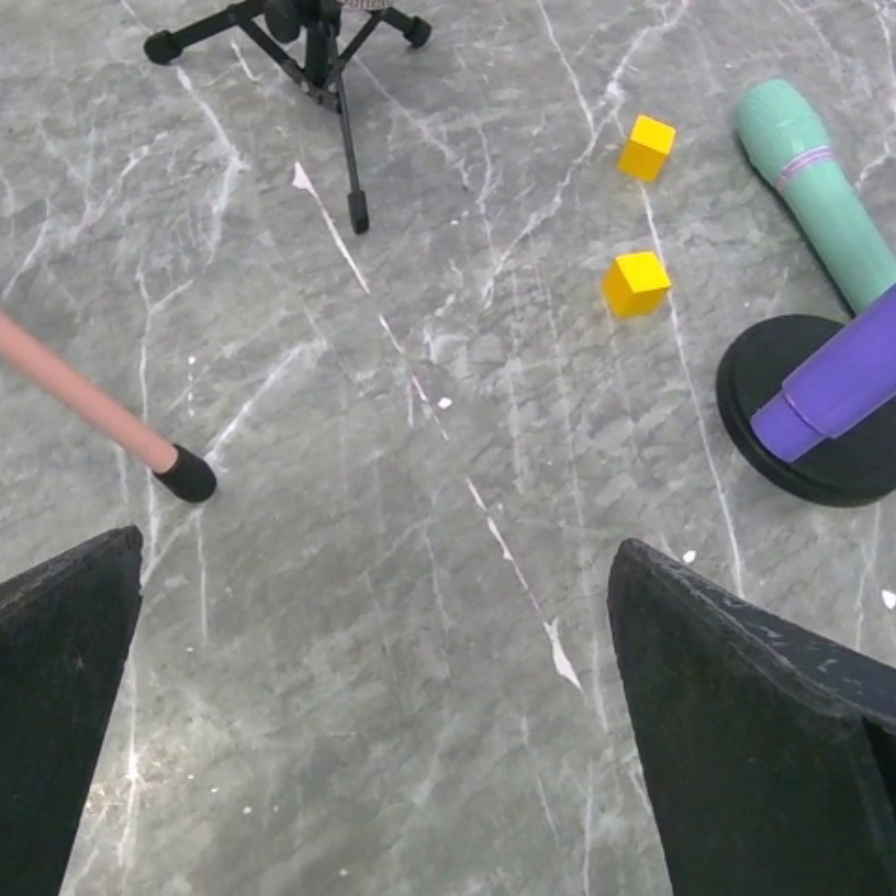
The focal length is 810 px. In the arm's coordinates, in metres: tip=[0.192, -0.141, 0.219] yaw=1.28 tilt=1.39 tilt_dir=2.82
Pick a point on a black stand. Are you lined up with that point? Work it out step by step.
Black stand: at (323, 83)
Going straight down, the gripper lands at: (300, 734)
Error right in the image ≈ -0.015 m (measured parallel to the ground, though from here the point appears right of the landing spot)
Error up in the image ≈ 0.362 m
Image right, in the arm's axes = (cos(yaw), sin(yaw)) = (cos(1.28), sin(1.28)) = (0.287, 0.958)
Image up, in the arm's axes = (-sin(yaw), cos(yaw)) = (-0.958, 0.287)
Move = error right × image right + error up × image up = -0.015 × (0.287, 0.958) + 0.362 × (-0.958, 0.287) = (-0.351, 0.090) m
Target = tip + move = (0.192, -0.141) + (-0.351, 0.090) = (-0.159, -0.051) m
Length of the move = √((-0.351)² + 0.090²) = 0.362 m
Lined up (within 0.02 m)? 0.362 ≥ 0.02, so no
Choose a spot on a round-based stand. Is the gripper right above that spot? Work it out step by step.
Round-based stand: at (855, 467)
Going straight down, the gripper lands at: (300, 734)
Error right in the image ≈ 0.275 m
Error up in the image ≈ 0.139 m
Image right, in the arm's axes = (cos(yaw), sin(yaw)) = (cos(1.28), sin(1.28)) = (0.287, 0.958)
Image up, in the arm's axes = (-sin(yaw), cos(yaw)) = (-0.958, 0.287)
Move = error right × image right + error up × image up = 0.275 × (0.287, 0.958) + 0.139 × (-0.958, 0.287) = (-0.054, 0.303) m
Target = tip + move = (0.192, -0.141) + (-0.054, 0.303) = (0.138, 0.162) m
Length of the move = √((-0.054)² + 0.303²) = 0.308 m
Lined up (within 0.02 m)? 0.308 ≥ 0.02, so no
